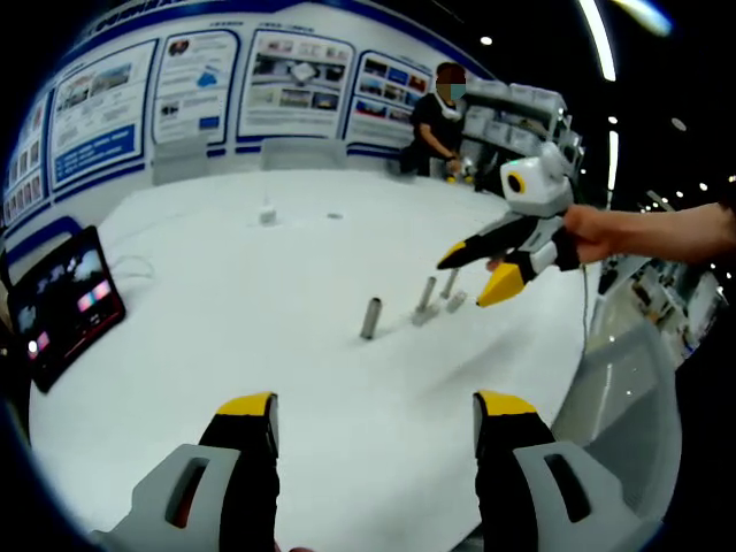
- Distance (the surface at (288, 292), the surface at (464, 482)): 31.1 cm
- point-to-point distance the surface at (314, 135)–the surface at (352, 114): 43.4 cm
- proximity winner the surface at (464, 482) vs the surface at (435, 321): The surface at (464, 482)
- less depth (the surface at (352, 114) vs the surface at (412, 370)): The surface at (412, 370)
